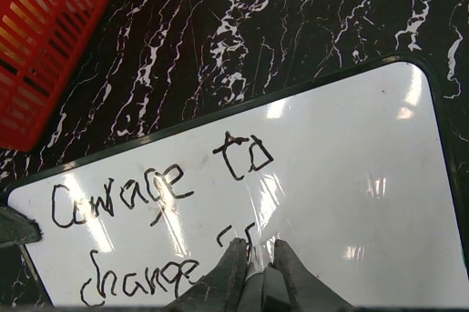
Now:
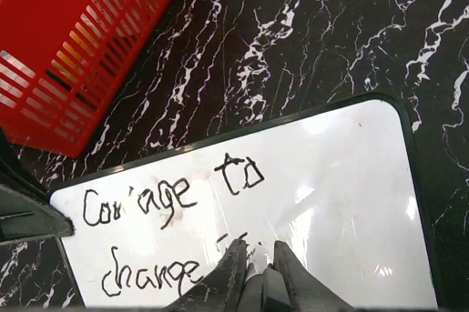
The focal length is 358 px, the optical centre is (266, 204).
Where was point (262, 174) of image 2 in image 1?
[271, 154]
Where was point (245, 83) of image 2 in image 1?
[220, 60]
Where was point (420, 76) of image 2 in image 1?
[411, 47]
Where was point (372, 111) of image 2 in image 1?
[396, 75]
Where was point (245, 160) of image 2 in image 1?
[249, 139]
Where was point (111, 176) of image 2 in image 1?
[85, 166]
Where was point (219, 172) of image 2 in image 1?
[219, 154]
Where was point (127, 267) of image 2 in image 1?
[110, 273]
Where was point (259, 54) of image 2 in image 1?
[234, 28]
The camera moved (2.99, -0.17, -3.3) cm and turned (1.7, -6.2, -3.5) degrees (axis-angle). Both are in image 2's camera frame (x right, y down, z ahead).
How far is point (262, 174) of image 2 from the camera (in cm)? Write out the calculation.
Same point in image 1: (271, 154)
Lens distortion: small
With the camera's turn undone = (271, 154) rotated by (-1.7, 6.2, 3.5) degrees = (313, 166)
Parallax in x = 313 − 262 = 51 px
Pixels from centre = 313 − 266 = 47 px
Depth = (focal length × move right − pixels from centre × move ahead) / parallax = (358 × 2.99 − 47 × (-3.3)) / 51 = (1070.42 − (-155.1)) / 51 = 1225.52 / 51 = 24.0 cm
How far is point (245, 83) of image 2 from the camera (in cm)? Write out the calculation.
Same point in image 1: (220, 60)
Lens distortion: small
With the camera's turn undone = (220, 60) rotated by (-1.7, 6.2, 3.5) degrees = (268, 72)
Parallax in x = 268 − 245 = 23 px
Pixels from centre = 268 − 266 = 2 px
Depth = (focal length × move right − pixels from centre × move ahead) / parallax = (358 × 2.99 − 2 × (-3.3)) / 23 = (1070.42 − (-6.6)) / 23 = 1077.02 / 23 = 46.8 cm
